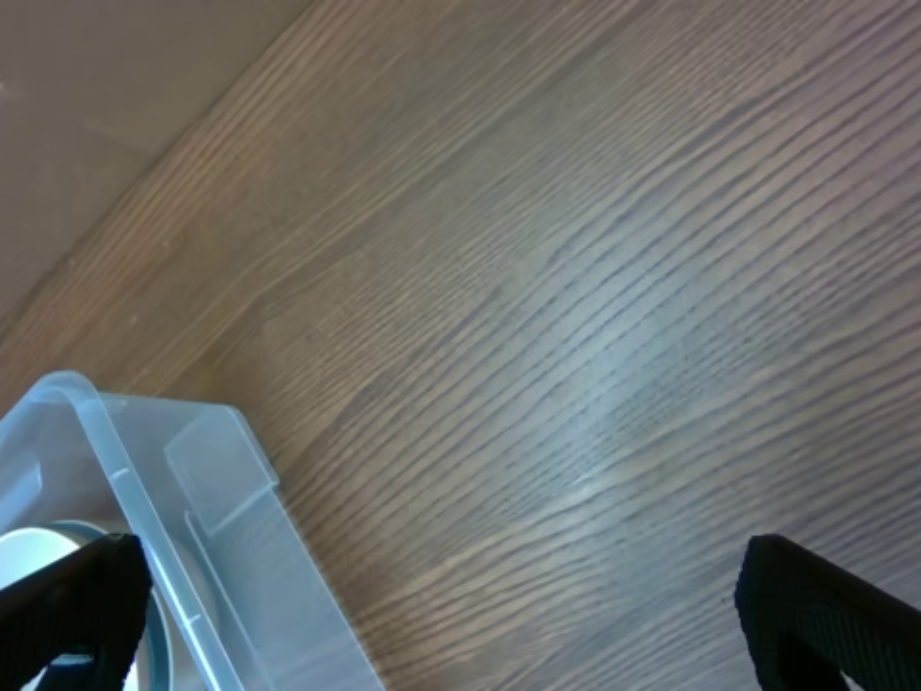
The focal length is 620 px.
* **the container seen at (271, 640) lateral offset from the fingertips:** left by 11.1cm
* **forward distance from the gripper tips along the approach axis to the container seen at (271, 640):** 22.5cm
* **Own-frame vertical end effector shift toward the container seen at (271, 640):** down
